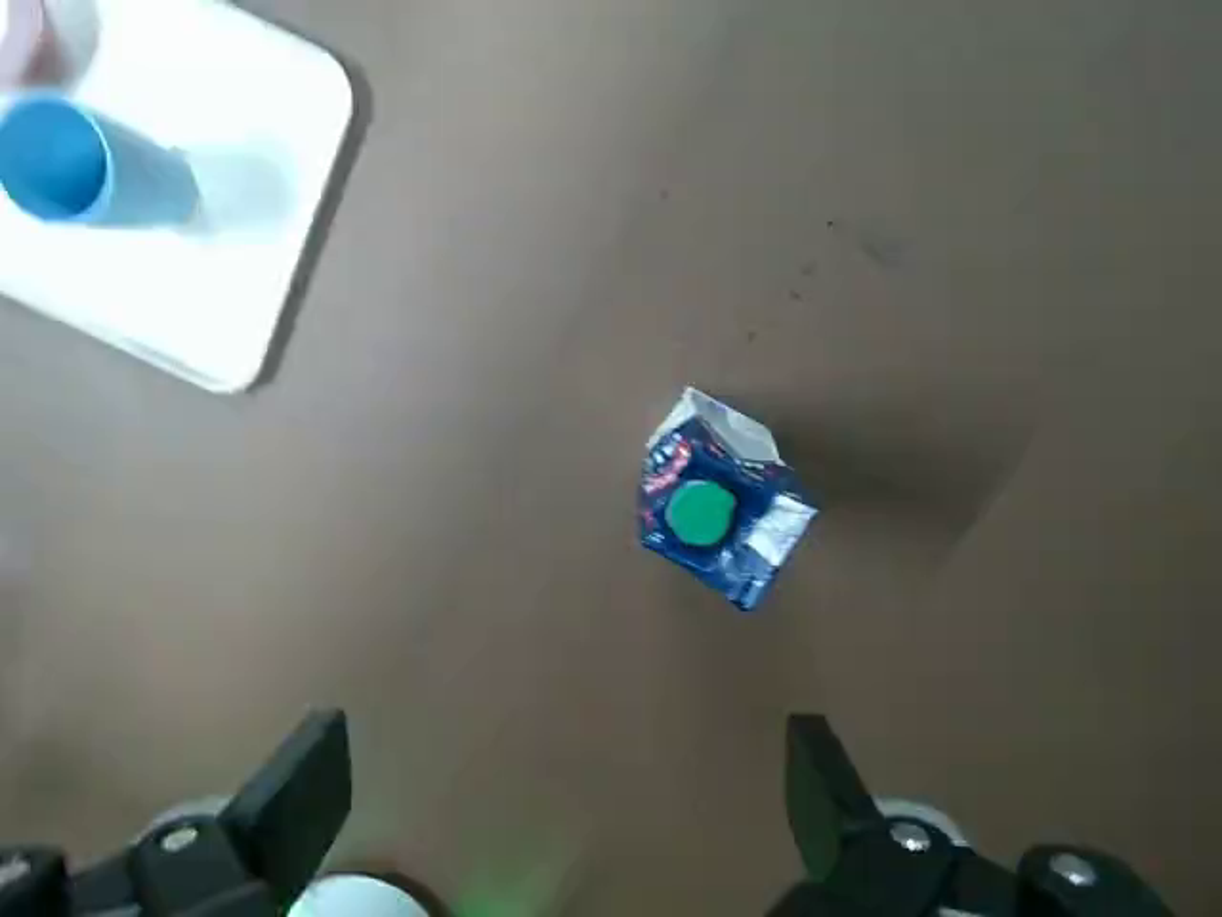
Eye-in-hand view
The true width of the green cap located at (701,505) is 3.5 centimeters.
